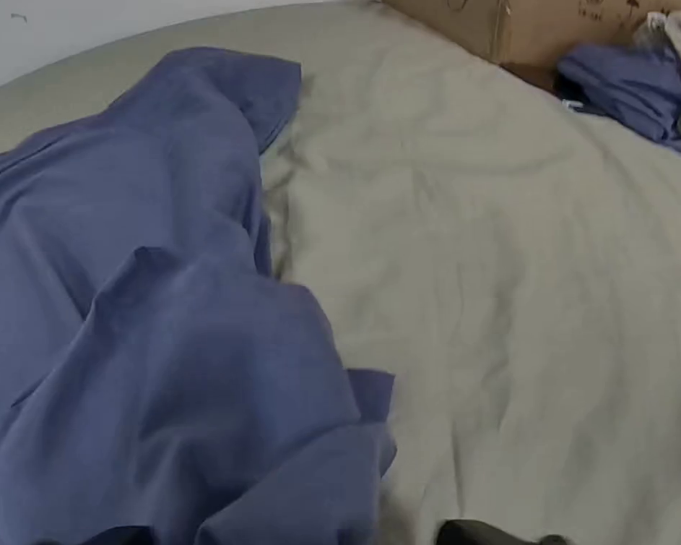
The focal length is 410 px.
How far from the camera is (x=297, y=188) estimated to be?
0.897 feet

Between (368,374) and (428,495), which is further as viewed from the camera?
(368,374)

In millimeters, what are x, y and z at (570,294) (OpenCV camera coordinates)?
(128, 8, 208)

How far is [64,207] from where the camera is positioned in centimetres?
33.1

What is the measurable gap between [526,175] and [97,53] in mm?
932

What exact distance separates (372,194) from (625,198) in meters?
0.211

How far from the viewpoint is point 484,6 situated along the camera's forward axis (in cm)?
51.9

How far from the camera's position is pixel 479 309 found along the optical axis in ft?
0.655

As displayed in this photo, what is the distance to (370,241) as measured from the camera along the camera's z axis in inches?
9.22

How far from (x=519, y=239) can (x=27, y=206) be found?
0.437 m

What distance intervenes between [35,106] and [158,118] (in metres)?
0.410

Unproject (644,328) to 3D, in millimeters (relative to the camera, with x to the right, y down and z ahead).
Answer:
(173, 23, 193)

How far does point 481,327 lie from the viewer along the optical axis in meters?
0.192

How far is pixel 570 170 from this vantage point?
305 mm

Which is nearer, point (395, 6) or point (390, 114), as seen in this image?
point (390, 114)

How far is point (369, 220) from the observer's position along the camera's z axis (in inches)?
9.76

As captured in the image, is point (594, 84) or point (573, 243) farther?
point (594, 84)

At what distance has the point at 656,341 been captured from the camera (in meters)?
0.186

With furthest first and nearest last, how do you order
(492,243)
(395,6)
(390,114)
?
(395,6), (390,114), (492,243)

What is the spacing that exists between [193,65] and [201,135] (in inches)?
5.37

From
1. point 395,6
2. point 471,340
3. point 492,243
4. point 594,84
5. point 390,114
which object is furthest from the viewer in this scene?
point 395,6

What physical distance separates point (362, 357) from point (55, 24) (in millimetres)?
1183

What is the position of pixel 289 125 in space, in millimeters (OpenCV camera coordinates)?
(-42, -129, 346)
